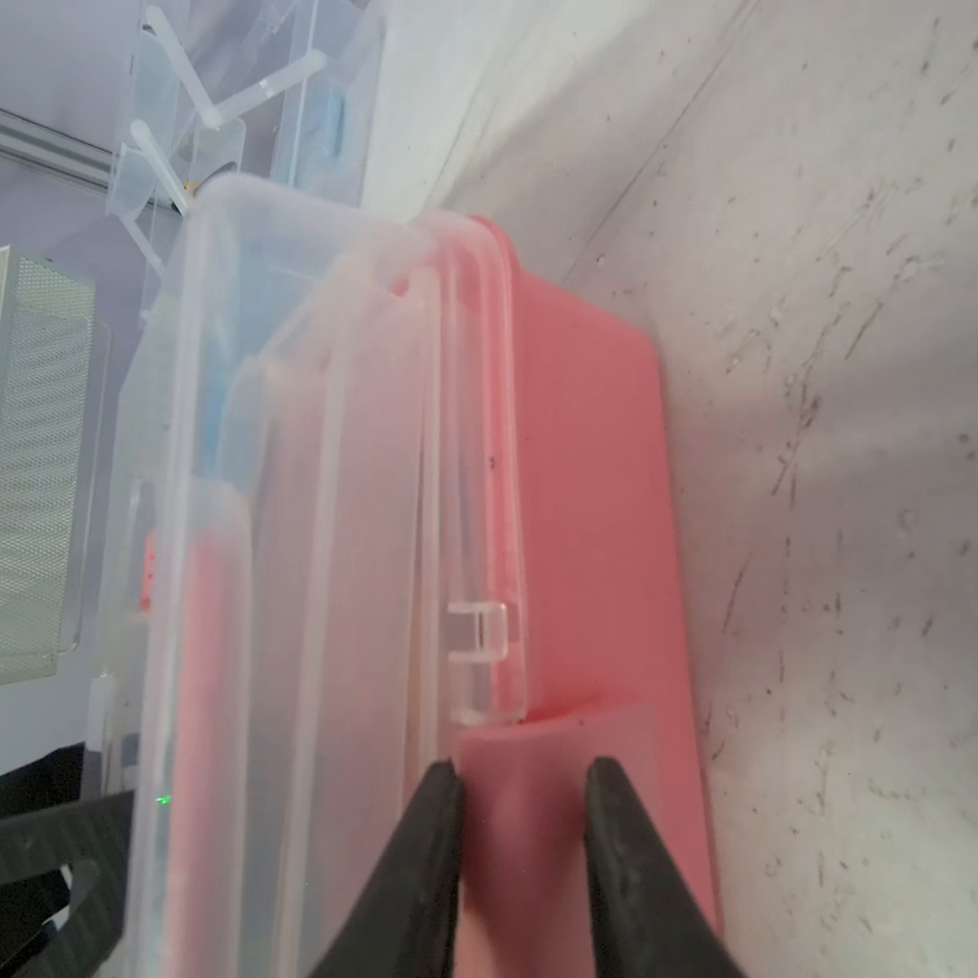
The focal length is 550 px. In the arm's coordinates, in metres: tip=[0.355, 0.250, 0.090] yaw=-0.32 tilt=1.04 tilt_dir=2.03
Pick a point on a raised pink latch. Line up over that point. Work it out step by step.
Raised pink latch: pixel (532, 762)
Spot straight below the gripper: (520, 792)
Error right in the picture ≈ 0.006 m
Error up in the picture ≈ 0.006 m
Picture right, in the arm's axes = (cos(yaw), sin(yaw)) = (cos(-0.32), sin(-0.32)) = (0.949, -0.315)
Picture up, in the arm's axes = (-sin(yaw), cos(yaw)) = (0.315, 0.949)
Move = error right · picture right + error up · picture up = 0.006 · (0.949, -0.315) + 0.006 · (0.315, 0.949) = (0.008, 0.004) m
New position = tip + move = (0.355, 0.250) + (0.008, 0.004) = (0.363, 0.254) m
Length of the move = √(0.008² + 0.004²) = 0.009 m
Lined up to begin with (within 0.02 m)? 0.009 < 0.02, so yes
